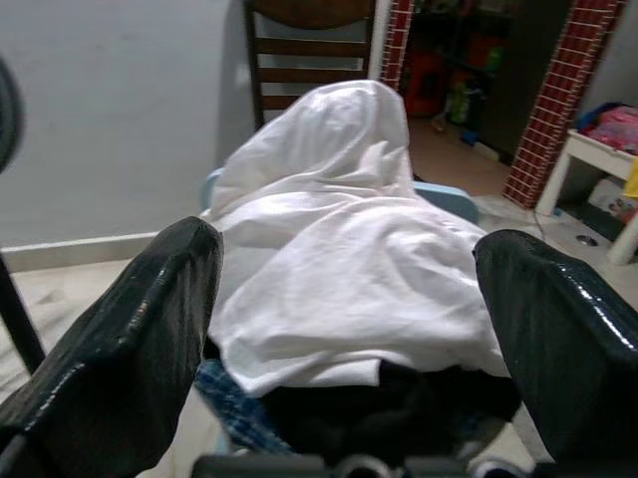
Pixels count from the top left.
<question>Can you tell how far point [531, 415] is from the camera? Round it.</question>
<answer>approx. 8 centimetres</answer>
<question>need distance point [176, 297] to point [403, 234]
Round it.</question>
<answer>approx. 26 centimetres</answer>
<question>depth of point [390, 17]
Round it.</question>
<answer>approx. 124 centimetres</answer>
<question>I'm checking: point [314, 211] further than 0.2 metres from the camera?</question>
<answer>yes</answer>
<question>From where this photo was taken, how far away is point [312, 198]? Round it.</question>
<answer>approx. 35 centimetres</answer>
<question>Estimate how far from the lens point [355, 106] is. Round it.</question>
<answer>approx. 36 centimetres</answer>
